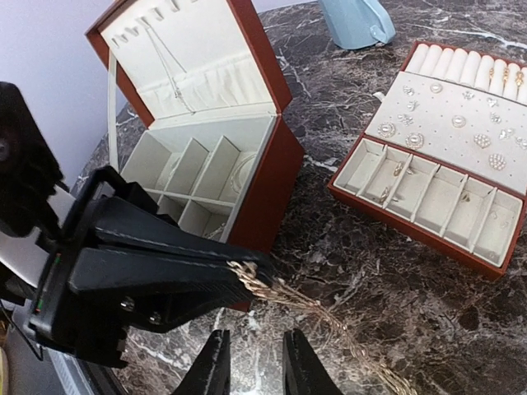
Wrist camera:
Is the lid seen at [194, 58] left or right of the robot hand?
Left
How far forward along the gripper's pointing direction does the lid seen at [194, 58] sit relative to the gripper's fingertips? Roughly is fine.
241 millimeters
in the cam frame, jaws up or down toward the lid seen at [194, 58]
Up
